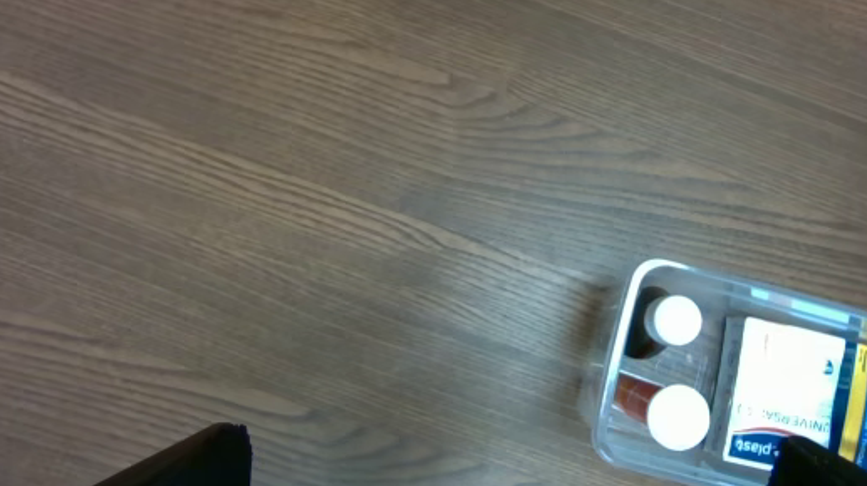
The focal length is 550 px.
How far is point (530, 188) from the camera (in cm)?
44.0
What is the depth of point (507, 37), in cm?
45.4
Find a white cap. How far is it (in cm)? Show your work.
Position in the image: (680, 414)
Edge pixels: (679, 384), (679, 449)
Apparent size = 449 - 384 = 65 px
True size ≈ 3.4 cm
Distance from the camera = focal length × true size / apparent size = 550 × 3.4 / 65 = 28.8 cm
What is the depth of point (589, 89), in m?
0.456
